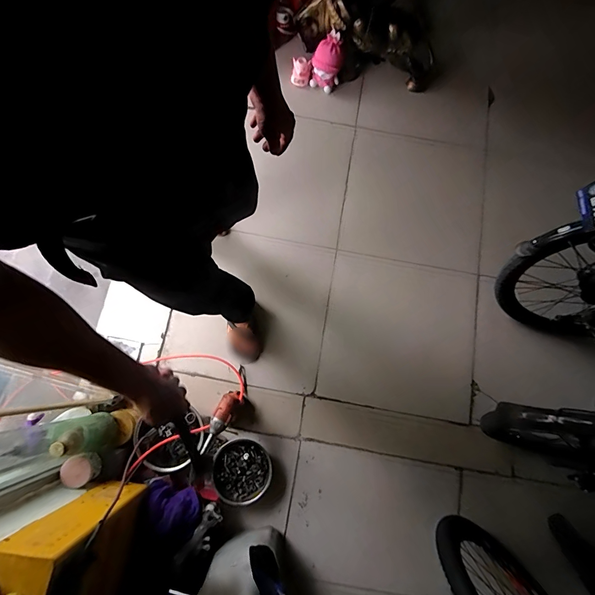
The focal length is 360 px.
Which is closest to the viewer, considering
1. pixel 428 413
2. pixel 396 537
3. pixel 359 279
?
pixel 396 537

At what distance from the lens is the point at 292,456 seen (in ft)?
4.19

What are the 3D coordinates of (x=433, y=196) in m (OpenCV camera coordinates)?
(0.595, -0.439, 1.548)

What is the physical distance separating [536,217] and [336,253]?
0.78 meters

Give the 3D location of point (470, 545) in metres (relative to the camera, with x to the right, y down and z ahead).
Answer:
(0.532, 0.766, 1.095)

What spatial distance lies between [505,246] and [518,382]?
52.9 cm

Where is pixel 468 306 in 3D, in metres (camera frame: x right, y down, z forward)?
(0.688, 0.036, 1.431)

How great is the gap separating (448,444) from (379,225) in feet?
2.97

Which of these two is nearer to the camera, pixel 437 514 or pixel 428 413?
pixel 437 514

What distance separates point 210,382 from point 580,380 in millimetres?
1408

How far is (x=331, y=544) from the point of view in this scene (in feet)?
3.95

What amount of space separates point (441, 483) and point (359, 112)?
1521 millimetres

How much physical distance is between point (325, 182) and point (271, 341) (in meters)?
0.72

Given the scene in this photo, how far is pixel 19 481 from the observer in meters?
0.95

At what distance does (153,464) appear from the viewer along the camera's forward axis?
1.16m

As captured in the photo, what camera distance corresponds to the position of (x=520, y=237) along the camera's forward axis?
1383 millimetres

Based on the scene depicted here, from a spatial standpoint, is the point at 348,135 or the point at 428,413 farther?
the point at 348,135

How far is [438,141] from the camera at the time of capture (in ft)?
5.20

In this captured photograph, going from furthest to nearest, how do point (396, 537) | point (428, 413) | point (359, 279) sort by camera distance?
point (359, 279), point (428, 413), point (396, 537)

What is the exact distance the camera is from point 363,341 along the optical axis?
1.42 metres

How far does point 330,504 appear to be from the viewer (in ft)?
4.06

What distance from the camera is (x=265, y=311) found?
4.552 feet

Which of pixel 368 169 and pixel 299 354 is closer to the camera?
pixel 299 354
